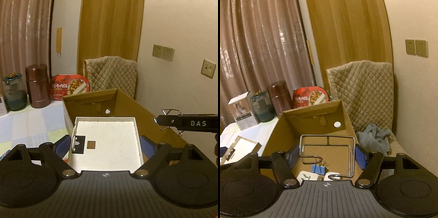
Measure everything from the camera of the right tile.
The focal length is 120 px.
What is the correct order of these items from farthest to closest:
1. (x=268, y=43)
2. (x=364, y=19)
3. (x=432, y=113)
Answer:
(x=268, y=43) → (x=364, y=19) → (x=432, y=113)

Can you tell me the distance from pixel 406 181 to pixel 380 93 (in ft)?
2.478

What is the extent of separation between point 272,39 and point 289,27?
0.810 feet

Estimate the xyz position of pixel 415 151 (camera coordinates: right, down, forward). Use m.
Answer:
(0.601, 0.280, 0.683)

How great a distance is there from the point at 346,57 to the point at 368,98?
278 mm

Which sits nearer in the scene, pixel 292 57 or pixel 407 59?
pixel 407 59

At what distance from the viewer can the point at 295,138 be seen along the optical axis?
48.3cm

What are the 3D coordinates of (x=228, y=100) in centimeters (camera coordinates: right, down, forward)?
(-144.3, -15.7, 139.7)

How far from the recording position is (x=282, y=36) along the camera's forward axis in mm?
1206

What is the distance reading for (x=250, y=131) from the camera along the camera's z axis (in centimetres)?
59.3

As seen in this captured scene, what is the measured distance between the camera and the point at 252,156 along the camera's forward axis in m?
0.074

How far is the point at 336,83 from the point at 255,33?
1.328 metres

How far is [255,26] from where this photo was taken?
110.5 centimetres

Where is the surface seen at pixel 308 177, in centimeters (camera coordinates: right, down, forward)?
(-5.1, 17.4, 28.5)

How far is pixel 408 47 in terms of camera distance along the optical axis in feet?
1.821

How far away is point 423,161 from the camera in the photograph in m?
0.592

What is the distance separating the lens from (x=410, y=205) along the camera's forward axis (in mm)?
33

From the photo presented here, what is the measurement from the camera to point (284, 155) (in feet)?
0.309

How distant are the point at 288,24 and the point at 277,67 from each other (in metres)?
0.564

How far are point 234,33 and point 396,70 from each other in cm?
180.7

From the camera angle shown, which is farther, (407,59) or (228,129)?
(228,129)

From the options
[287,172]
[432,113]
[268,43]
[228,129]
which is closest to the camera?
[287,172]

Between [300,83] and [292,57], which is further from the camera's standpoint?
[300,83]
